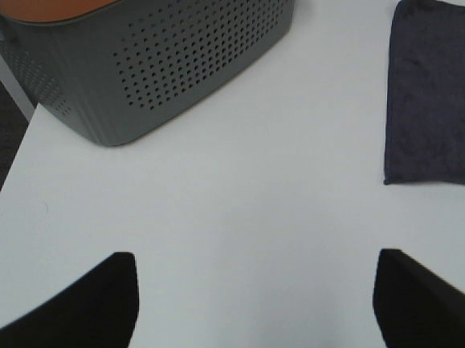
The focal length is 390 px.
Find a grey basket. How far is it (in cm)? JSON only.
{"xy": [116, 70], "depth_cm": 36.3}
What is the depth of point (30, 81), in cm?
42.3
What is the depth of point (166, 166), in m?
0.44
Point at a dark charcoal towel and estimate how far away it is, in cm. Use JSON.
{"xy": [450, 130], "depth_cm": 47.1}
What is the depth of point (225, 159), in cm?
44.3
